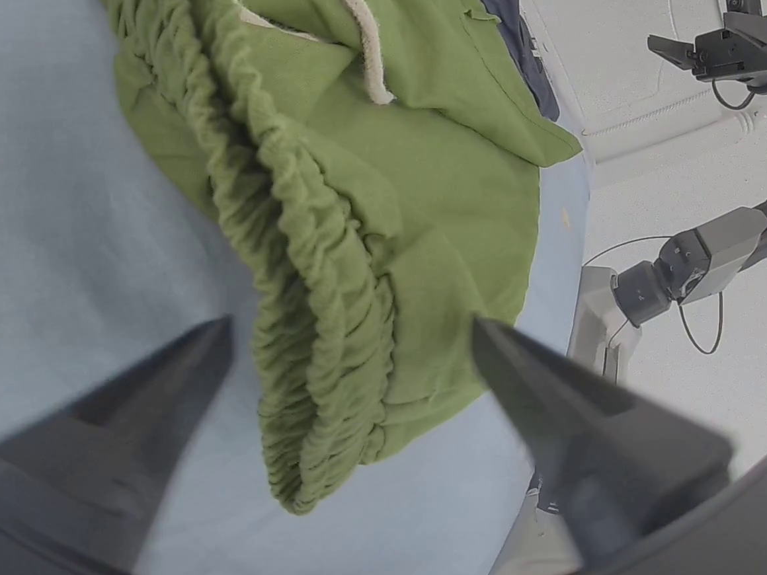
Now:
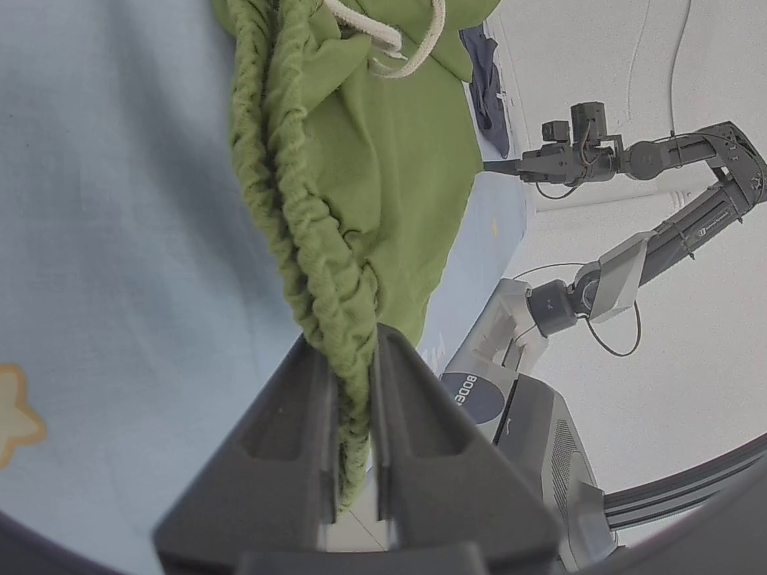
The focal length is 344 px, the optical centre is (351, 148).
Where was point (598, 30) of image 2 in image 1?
out of view
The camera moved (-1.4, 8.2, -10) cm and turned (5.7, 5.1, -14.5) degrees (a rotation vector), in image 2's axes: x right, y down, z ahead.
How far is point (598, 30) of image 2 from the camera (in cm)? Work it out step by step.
In image 1: out of view, so can't triangulate
Depth by eye: about 80.6 cm
